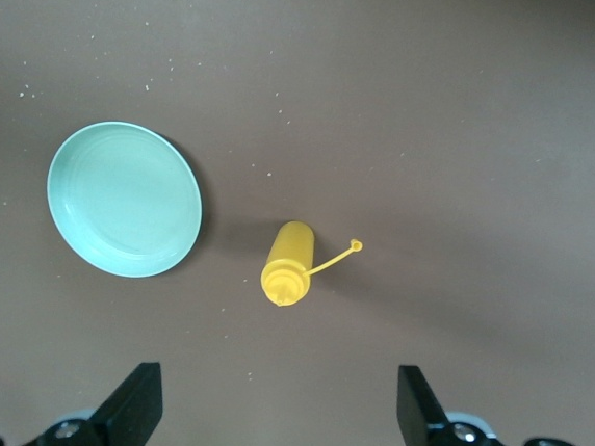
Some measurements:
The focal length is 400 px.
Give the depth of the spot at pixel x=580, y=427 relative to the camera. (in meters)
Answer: Roughly 0.556 meters.
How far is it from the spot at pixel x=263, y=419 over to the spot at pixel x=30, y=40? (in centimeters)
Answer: Roughly 59.6 centimeters.
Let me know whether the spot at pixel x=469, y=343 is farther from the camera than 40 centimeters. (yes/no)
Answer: Yes.
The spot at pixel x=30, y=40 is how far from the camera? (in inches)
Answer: Roughly 19.4 inches.
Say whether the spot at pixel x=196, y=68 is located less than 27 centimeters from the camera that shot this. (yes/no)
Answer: No.
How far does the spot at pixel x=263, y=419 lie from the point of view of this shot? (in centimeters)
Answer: Roughly 60.8 centimeters.
